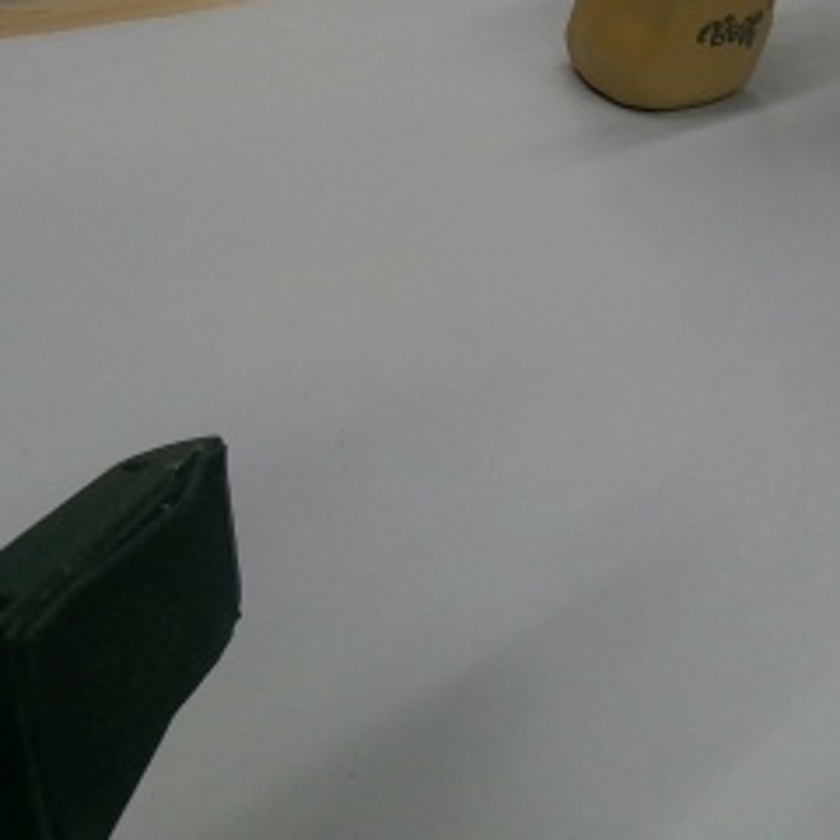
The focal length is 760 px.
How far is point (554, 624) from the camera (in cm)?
15.6
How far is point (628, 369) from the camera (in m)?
0.210
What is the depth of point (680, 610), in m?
0.160
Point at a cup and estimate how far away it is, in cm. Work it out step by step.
Location: (666, 36)
Opposite edges: (568, 56), (761, 56)
Span in pixels = 761 - 568 = 193 px
Real span ≈ 8.0 cm
Depth = focal length × real span / span in pixels = 760 × 8.0 / 193 = 31.5 cm
